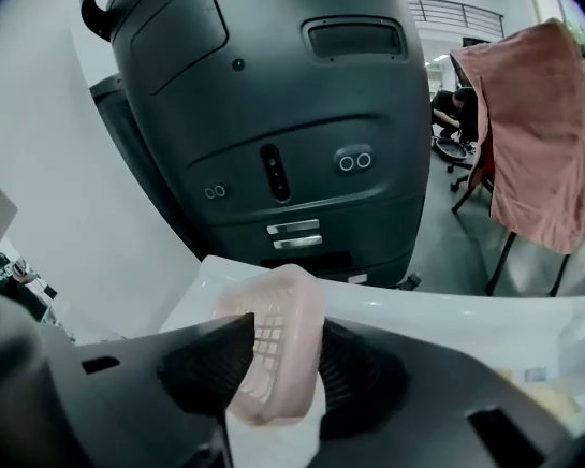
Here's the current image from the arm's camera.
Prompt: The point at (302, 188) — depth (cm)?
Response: roughly 24 cm

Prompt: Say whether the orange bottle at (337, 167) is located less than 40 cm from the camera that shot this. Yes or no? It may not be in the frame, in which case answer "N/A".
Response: N/A

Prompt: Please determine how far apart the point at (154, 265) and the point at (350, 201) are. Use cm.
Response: roughly 40 cm

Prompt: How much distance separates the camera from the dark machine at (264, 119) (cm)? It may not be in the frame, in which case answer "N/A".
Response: roughly 18 cm

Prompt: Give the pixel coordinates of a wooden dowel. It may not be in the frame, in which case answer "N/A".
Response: N/A

